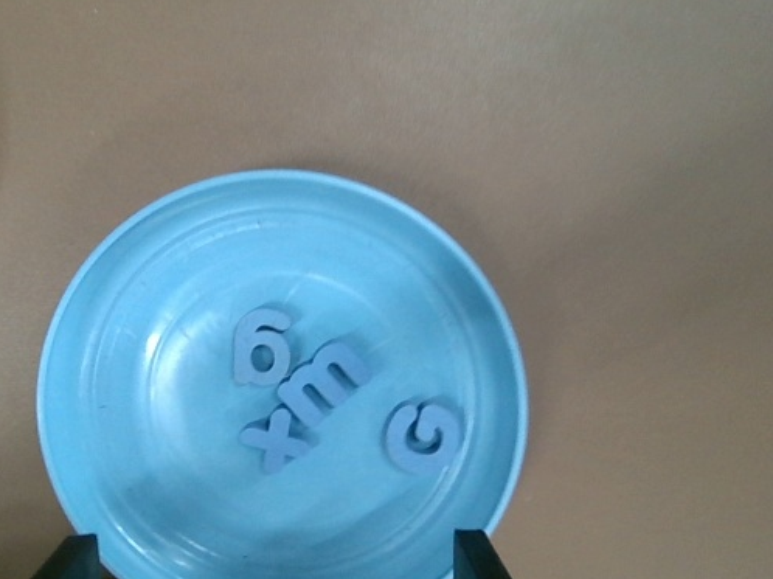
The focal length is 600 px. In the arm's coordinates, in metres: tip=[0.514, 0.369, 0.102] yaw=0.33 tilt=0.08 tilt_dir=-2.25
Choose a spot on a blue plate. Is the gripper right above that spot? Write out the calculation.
Blue plate: pixel (277, 468)
Going straight down, the gripper lands at: (305, 428)
Gap right in the image ≈ -0.012 m
Gap up in the image ≈ -0.018 m
Image right, in the arm's axes = (cos(yaw), sin(yaw)) = (cos(0.33), sin(0.33)) = (0.946, 0.324)
Image up, in the arm's axes = (-sin(yaw), cos(yaw)) = (-0.324, 0.946)
Move = gap right × image right + gap up × image up = -0.012 × (0.946, 0.324) + (-0.018) × (-0.324, 0.946) = (-0.006, -0.021) m
New position = tip + move = (0.514, 0.369) + (-0.006, -0.021) = (0.508, 0.348) m
Length of the move = √((-0.006)² + (-0.021)²) = 0.022 m
Lined up (within 0.02 m)? 0.022 ≥ 0.02, so no
